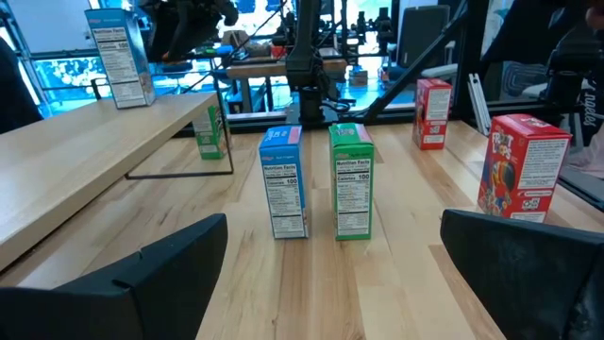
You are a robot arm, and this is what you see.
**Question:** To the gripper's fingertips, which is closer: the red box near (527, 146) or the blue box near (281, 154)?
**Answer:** the blue box

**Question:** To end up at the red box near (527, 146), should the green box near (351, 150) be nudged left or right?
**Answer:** right

